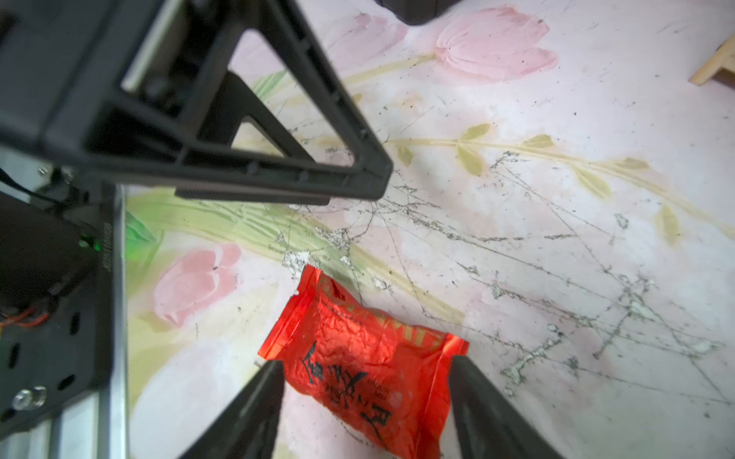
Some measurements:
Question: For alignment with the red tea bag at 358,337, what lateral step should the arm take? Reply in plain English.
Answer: It comes to 3 mm to the left.

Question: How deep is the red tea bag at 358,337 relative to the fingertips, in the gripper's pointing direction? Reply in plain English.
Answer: 23 mm forward.

